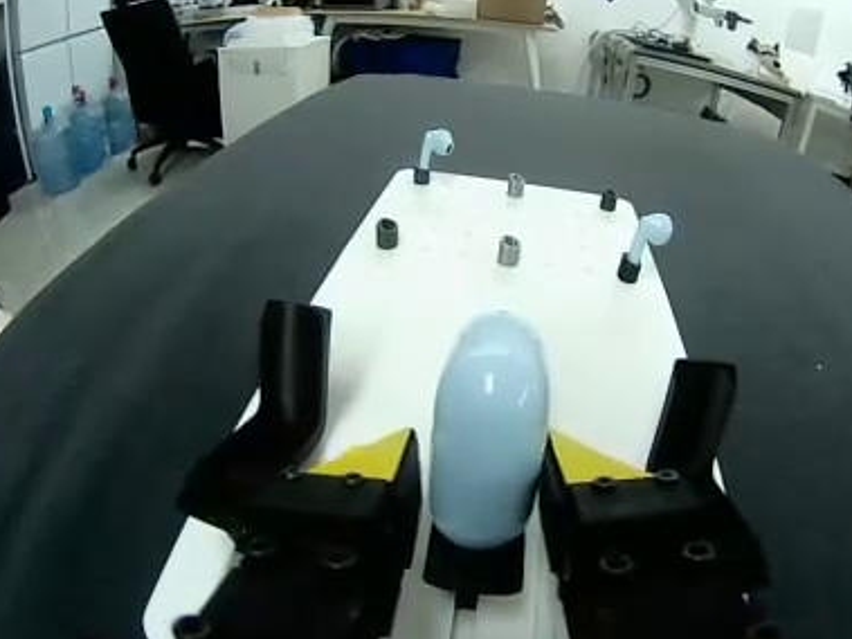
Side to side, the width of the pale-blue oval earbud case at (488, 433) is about 2.3 cm.
